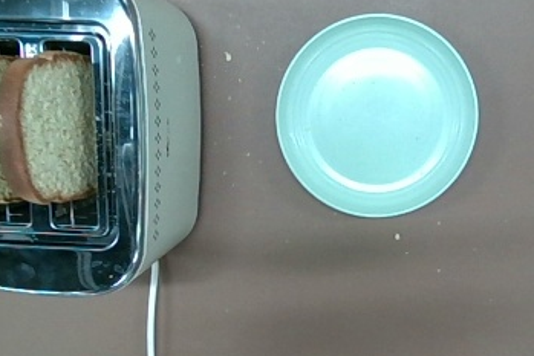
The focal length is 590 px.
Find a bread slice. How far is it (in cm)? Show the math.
Position in the image: (48, 129)
Edge pixels: (43, 54), (49, 202)
Size in pixels = √((49 − 43)² + (202 − 54)²) = 148 px
True size ≈ 10.2 cm
Depth = focal length × true size ÷ size in pixels = 590 × 10.2 ÷ 148 = 40.7 cm
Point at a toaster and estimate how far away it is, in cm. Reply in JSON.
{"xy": [29, 3], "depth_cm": 41.7}
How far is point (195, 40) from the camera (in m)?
0.57
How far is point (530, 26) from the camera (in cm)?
58.7
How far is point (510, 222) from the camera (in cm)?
62.5
